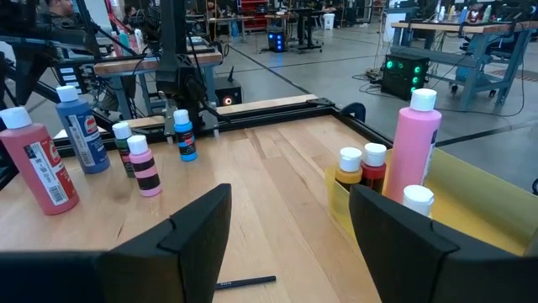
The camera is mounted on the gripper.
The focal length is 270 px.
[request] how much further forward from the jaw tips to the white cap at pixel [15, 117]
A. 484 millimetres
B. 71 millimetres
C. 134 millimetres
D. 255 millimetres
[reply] D
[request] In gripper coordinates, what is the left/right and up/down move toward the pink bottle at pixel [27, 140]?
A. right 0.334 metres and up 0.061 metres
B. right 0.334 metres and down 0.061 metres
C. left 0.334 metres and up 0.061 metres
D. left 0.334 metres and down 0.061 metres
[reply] D
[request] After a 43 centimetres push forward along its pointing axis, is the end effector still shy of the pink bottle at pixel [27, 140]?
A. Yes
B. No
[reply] B
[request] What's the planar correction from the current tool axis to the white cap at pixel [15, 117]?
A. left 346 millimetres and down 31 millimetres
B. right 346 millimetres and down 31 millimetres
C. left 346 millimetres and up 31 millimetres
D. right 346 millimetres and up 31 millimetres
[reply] A
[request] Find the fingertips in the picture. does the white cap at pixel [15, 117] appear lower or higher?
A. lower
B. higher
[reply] B
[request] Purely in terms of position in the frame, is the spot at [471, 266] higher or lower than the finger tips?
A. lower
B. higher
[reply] A
